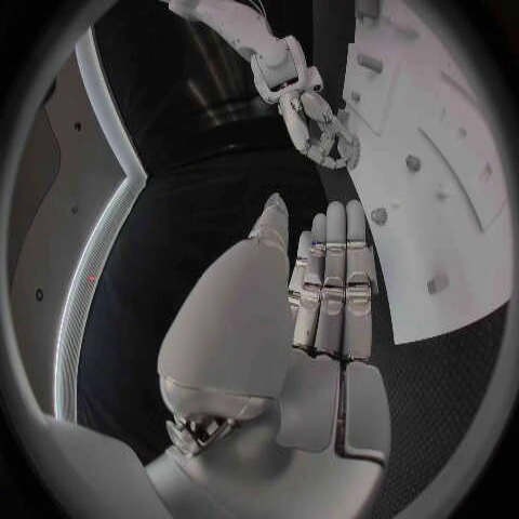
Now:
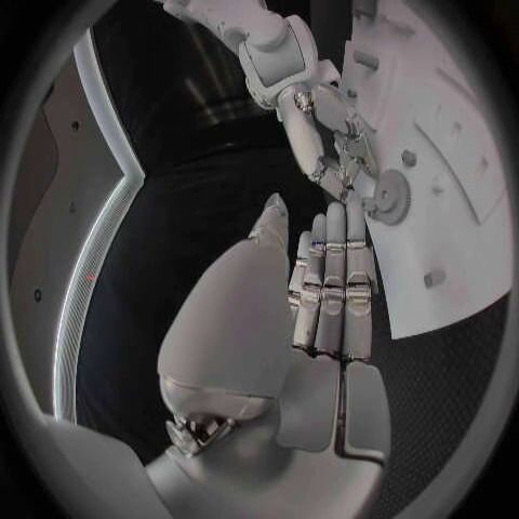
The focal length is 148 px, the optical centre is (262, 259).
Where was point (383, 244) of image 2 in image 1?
[385, 247]
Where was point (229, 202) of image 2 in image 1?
[231, 204]
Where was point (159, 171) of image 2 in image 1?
[161, 172]
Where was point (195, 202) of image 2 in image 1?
[196, 204]
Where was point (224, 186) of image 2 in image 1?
[225, 188]
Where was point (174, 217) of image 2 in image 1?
[176, 218]
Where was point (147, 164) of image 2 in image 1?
[149, 165]
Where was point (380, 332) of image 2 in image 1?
[381, 335]
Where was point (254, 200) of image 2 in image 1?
[256, 202]
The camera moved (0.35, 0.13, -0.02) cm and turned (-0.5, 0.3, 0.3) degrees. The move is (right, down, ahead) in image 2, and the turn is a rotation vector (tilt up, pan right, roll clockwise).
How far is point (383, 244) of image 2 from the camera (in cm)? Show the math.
Same point in image 1: (385, 247)
Lens distortion: too large to triangulate
Depth: about 19.1 cm
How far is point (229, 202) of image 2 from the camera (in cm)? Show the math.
Same point in image 1: (231, 204)
Lens distortion: too large to triangulate
Depth: about 93.2 cm
